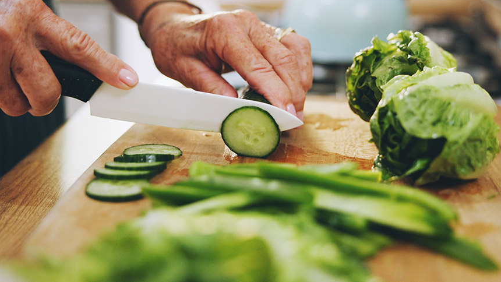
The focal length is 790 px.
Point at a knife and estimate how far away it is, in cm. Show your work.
Position in the image: (155, 101)
Edges: (61, 85), (299, 125)
Size in the image = sqrt((299 - 61)**2 + (125 - 85)**2) = 241 px
Actual size ~ 20.1 cm
Depth = focal length * actual size / size in the image = 790 * 20.1 / 241 = 65.9 cm
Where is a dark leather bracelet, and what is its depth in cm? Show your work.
Position in the image: (165, 2)
Edges: (140, 15), (200, 7)
Size in the image = sqrt((200 - 140)**2 + (15 - 7)**2) = 61 px
Actual size ~ 6.0 cm
Depth = focal length * actual size / size in the image = 790 * 6.0 / 61 = 77.7 cm
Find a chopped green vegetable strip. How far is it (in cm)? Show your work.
Position in the image: (359, 187)
Edges: (259, 166), (455, 211)
Size in the image = sqrt((455 - 259)**2 + (211 - 166)**2) = 201 px
Actual size ~ 13.5 cm
Depth = focal length * actual size / size in the image = 790 * 13.5 / 201 = 53.1 cm
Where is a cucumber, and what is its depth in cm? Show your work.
Position in the image: (123, 173)
Edges: (94, 173), (157, 173)
Size in the image = 157 - 94 = 63 px
Actual size ~ 4.7 cm
Depth = focal length * actual size / size in the image = 790 * 4.7 / 63 = 58.9 cm
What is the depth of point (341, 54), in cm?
93.4
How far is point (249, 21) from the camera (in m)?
0.696
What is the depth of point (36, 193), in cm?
62.9
